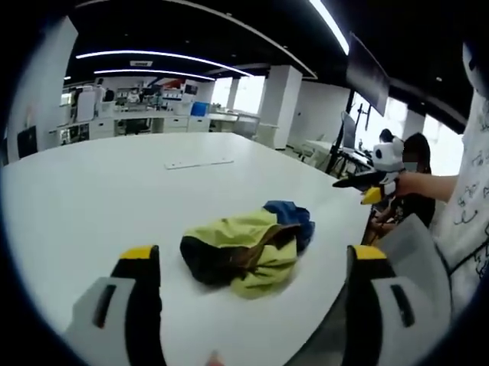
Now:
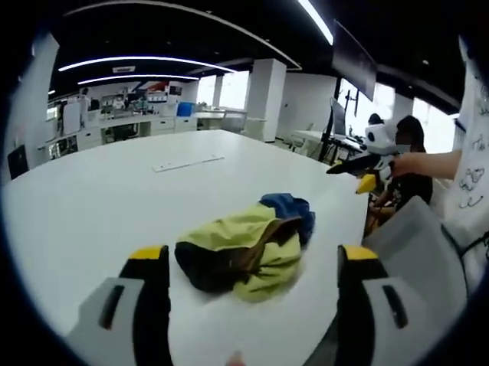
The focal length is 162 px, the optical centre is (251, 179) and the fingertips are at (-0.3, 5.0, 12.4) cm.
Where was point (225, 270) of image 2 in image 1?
[225, 265]
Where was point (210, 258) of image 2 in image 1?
[212, 253]
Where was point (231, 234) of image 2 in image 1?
[234, 234]
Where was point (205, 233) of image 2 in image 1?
[210, 230]
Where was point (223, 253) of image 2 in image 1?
[225, 250]
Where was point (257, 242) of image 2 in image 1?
[257, 243]
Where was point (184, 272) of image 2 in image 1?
[187, 264]
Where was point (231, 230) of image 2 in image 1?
[234, 230]
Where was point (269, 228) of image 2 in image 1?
[269, 232]
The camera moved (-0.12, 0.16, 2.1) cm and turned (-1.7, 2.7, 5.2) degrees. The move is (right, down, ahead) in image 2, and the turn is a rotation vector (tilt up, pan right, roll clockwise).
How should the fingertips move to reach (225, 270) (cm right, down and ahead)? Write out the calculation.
Same point in image 1: (225, 265)
Lens distortion: too large to triangulate
Depth by eye ≈ 17.8 cm
Right of the camera ≈ -3.3 cm
Down from the camera ≈ 11.4 cm
From the fingertips = (right, down, depth) - fingertips = (-3.3, 11.4, 17.8) - (-0.3, 5.0, 12.4) = (-3.0, 6.4, 5.4) cm
Between the fingers? no
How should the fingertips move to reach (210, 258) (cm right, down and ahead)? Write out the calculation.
Same point in image 1: (212, 253)
Lens distortion: too large to triangulate
Depth by eye ≈ 19.4 cm
Right of the camera ≈ -5.6 cm
Down from the camera ≈ 10.6 cm
From the fingertips = (right, down, depth) - fingertips = (-5.6, 10.6, 19.4) - (-0.3, 5.0, 12.4) = (-5.3, 5.6, 7.0) cm
Between the fingers? no
